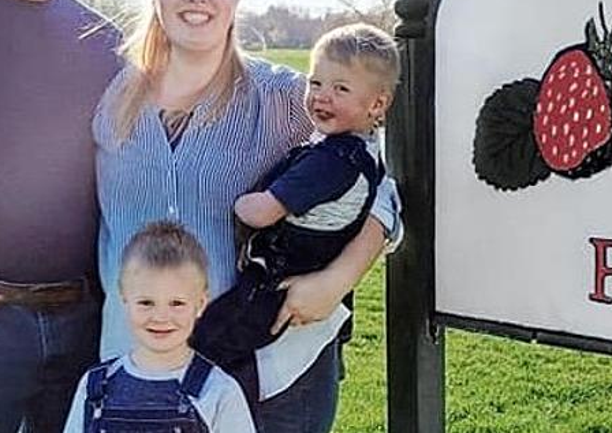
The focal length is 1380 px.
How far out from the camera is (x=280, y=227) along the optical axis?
2.39 meters

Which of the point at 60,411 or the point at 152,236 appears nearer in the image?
the point at 152,236

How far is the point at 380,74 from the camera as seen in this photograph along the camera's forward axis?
7.79 ft

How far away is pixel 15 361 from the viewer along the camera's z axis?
8.79ft

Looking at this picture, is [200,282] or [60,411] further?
[60,411]

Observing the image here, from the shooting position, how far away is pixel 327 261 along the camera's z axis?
2.42 m

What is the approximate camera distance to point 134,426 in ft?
7.75

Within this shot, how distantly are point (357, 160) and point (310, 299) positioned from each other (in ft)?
0.83

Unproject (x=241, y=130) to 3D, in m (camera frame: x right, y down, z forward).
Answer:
(-0.11, -0.15, 2.41)

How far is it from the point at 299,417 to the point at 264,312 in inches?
9.6

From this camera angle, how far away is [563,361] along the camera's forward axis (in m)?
6.65

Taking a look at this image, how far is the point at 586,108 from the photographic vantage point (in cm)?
231

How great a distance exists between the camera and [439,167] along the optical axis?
2.58 metres

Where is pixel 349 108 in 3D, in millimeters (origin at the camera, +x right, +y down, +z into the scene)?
(74, -184, 2369)

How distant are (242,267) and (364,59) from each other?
0.41 metres

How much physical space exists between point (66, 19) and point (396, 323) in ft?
2.88

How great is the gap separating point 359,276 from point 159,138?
43 cm

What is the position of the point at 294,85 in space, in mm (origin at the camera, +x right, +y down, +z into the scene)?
(-20, -233, 2472)

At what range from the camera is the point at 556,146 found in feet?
7.72

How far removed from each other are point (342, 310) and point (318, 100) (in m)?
0.42
